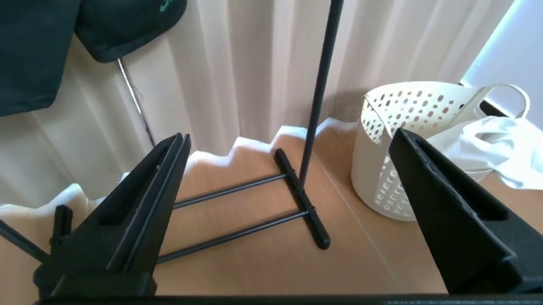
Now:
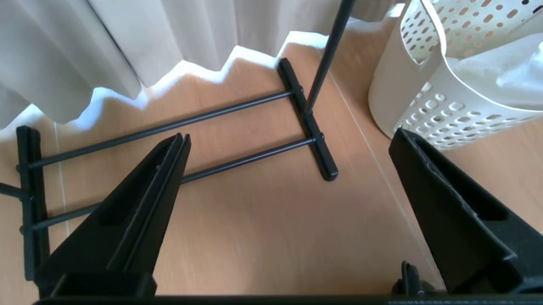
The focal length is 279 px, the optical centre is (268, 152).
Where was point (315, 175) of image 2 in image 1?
[310, 244]
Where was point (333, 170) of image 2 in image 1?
[326, 238]
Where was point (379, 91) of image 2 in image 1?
[357, 170]
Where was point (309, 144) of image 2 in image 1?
[303, 216]
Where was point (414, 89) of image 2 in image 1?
[379, 162]
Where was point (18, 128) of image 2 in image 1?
[57, 206]
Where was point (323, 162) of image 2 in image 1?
[316, 231]
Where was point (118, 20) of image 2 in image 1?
[156, 121]
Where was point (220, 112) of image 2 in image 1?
[226, 191]
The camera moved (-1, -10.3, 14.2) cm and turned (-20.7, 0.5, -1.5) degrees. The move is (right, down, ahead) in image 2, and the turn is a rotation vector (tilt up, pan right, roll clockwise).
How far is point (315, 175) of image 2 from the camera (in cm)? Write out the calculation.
Same point in image 1: (310, 244)
Lens distortion: small
Corrected for the turn = (310, 244) rotated by (20.7, -0.5, 1.5) degrees = (304, 141)
Shift in y = 141 - 175 = -34 px
Pixels from centre = 141 - 152 = -11 px
Depth = (focal length * move down - pixels from centre * move ahead) / shift = (279 * (-10.3) - (-11) * 14.2) / (-34) = (-2873.7 - (-156.2)) / (-34) = -2717.5 / (-34) = 79.9 cm
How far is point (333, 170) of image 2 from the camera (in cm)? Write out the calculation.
Same point in image 1: (326, 238)
Lens distortion: small
Corrected for the turn = (326, 238) rotated by (20.7, -0.5, 1.5) degrees = (320, 136)
Shift in y = 136 - 170 = -34 px
Pixels from centre = 136 - 152 = -16 px
Depth = (focal length * move down - pixels from centre * move ahead) / shift = (279 * (-10.3) - (-16) * 14.2) / (-34) = (-2873.7 - (-227.2)) / (-34) = -2646.5 / (-34) = 77.8 cm
